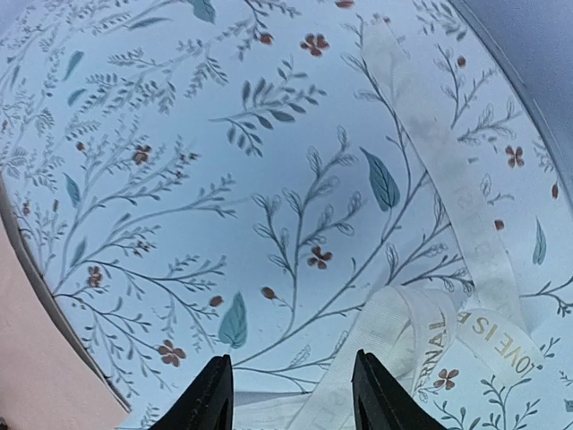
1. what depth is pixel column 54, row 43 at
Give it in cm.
Roughly 20.9 centimetres from the viewpoint.
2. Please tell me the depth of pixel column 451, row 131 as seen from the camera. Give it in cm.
14.9 centimetres, roughly.
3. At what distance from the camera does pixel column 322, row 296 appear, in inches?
Around 6.1 inches.
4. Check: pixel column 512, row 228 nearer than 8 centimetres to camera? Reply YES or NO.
NO
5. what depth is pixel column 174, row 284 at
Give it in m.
About 0.168 metres.
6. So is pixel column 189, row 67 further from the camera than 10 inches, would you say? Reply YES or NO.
NO
